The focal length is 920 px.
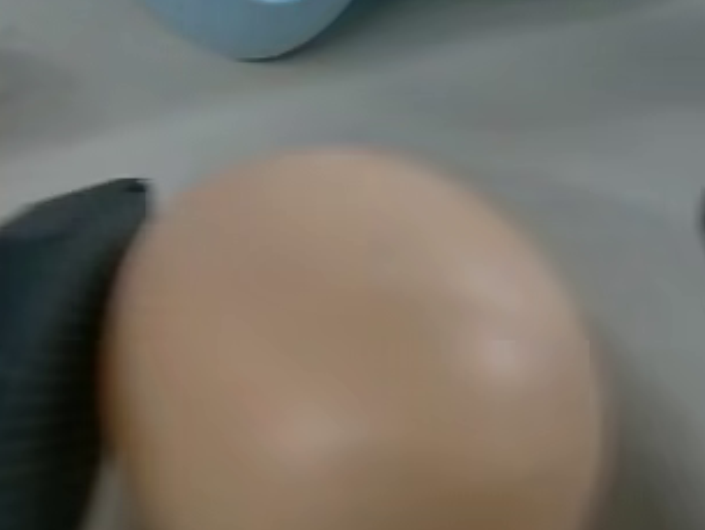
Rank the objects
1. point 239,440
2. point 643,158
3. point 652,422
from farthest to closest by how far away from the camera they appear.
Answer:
1. point 643,158
2. point 652,422
3. point 239,440

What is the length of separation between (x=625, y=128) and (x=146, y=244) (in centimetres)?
7.9

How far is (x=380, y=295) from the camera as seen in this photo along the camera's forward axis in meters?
0.073

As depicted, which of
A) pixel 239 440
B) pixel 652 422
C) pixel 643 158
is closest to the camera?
pixel 239 440

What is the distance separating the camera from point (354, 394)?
0.228 ft

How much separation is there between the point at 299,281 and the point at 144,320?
14 millimetres

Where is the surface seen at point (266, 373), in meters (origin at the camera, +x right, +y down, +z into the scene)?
(-0.007, 0.008, 0.071)

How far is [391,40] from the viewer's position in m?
0.151

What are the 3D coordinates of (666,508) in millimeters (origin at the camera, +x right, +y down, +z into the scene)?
(31, 24, 91)

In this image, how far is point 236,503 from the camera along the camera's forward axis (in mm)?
71

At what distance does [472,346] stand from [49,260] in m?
0.036

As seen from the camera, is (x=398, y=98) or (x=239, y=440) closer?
(x=239, y=440)

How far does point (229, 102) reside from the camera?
0.139 meters

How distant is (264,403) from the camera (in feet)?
0.232

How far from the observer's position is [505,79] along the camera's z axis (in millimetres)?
143

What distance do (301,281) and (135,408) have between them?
0.057 ft

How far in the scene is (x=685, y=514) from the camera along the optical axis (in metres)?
0.091

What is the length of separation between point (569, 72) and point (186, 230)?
85 millimetres

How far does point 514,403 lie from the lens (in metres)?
0.071

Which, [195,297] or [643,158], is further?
[643,158]

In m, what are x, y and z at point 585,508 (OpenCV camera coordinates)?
(0.019, 0.020, 0.077)

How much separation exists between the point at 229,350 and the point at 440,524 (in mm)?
21

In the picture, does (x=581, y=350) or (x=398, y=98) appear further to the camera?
(x=398, y=98)
